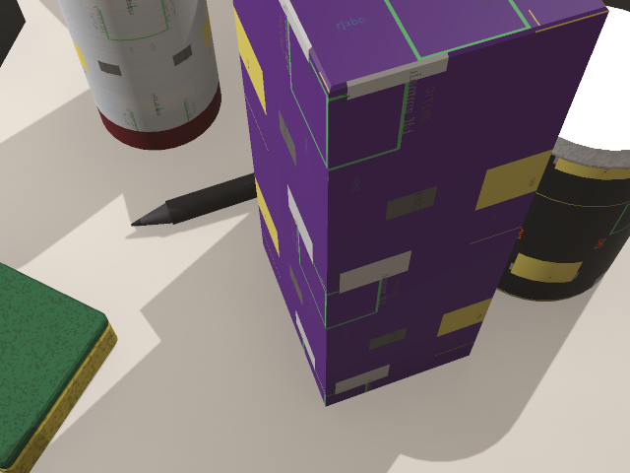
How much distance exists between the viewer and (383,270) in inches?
9.86

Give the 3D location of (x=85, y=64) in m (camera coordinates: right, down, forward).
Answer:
(-0.103, -0.077, 0.369)

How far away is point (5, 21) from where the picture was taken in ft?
1.42

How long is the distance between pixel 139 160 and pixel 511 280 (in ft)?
0.61

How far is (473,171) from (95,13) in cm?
18.5

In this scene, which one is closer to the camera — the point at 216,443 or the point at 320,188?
the point at 320,188

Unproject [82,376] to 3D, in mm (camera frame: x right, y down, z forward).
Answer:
(-95, 57, 337)

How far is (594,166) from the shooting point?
273 mm

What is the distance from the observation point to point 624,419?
338 mm

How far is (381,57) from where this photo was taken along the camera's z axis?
0.567ft

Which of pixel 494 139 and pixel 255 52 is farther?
pixel 255 52

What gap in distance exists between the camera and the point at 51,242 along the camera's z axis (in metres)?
0.38

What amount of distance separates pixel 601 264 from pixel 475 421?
0.08m

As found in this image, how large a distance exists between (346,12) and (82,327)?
20.3cm

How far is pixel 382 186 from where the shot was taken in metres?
0.21

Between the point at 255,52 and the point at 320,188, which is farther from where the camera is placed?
the point at 255,52

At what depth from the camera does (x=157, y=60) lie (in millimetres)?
356

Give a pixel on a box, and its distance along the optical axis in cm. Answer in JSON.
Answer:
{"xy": [401, 164], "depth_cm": 20.3}
